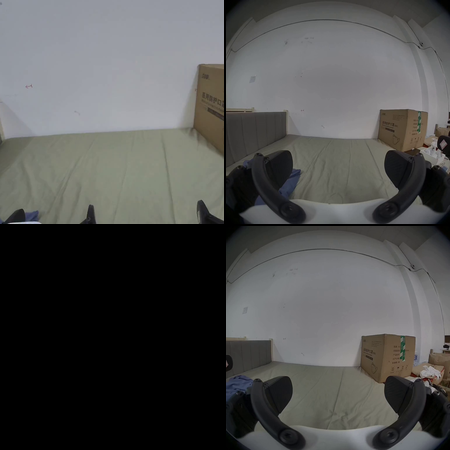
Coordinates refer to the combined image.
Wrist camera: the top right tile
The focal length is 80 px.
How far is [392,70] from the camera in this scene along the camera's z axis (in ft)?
4.246

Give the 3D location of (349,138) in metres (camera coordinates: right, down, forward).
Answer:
(0.174, 0.410, 1.250)

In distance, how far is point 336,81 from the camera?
1.233 meters

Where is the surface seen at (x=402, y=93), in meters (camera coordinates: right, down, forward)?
(1.303, -0.364, 1.312)

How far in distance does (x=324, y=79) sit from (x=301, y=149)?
1023mm

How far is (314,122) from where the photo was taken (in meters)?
1.212

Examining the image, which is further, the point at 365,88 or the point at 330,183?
the point at 365,88

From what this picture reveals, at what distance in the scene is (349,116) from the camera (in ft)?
4.105

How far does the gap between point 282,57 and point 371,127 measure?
2.113 meters

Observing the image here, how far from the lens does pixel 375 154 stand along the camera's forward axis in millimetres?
711

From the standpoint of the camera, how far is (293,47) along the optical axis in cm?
116.5

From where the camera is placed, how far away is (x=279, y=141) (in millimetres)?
811

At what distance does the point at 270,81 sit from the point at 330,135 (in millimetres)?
1469

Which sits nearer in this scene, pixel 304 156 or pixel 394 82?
pixel 304 156

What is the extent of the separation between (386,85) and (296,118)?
1.632m

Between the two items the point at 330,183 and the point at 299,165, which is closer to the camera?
the point at 330,183

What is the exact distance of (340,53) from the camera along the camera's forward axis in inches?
48.51

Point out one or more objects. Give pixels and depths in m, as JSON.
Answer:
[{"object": "bed", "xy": [334, 158], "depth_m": 0.637}]
